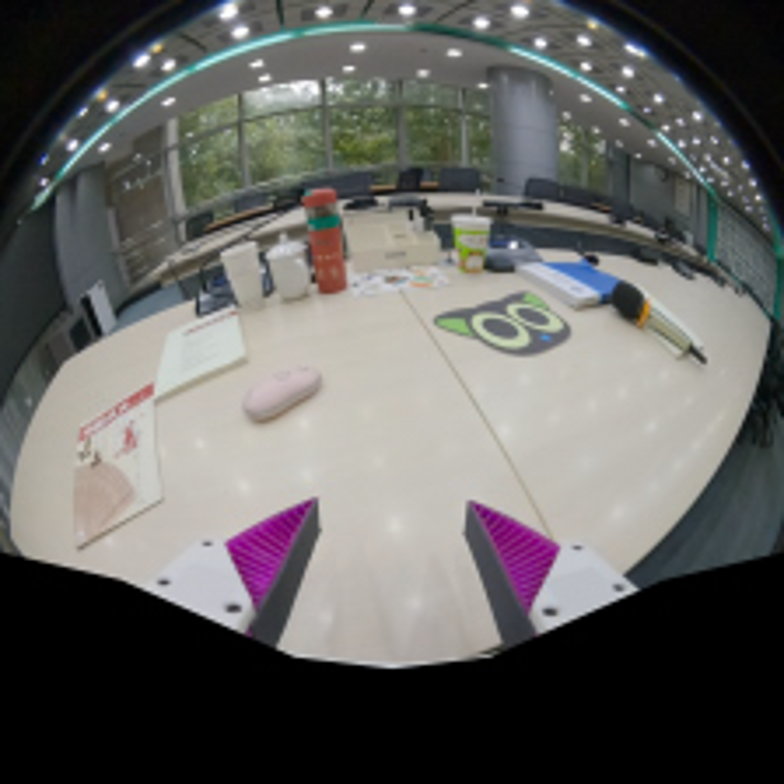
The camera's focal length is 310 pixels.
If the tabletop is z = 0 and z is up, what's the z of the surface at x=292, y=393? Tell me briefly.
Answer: Its height is 1.7 centimetres.
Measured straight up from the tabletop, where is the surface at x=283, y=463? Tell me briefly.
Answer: Its height is 0.0 centimetres.
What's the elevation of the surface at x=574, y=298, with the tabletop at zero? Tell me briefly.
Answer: Its height is 2.1 centimetres.
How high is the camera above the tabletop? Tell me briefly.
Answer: It's 24.6 centimetres up.
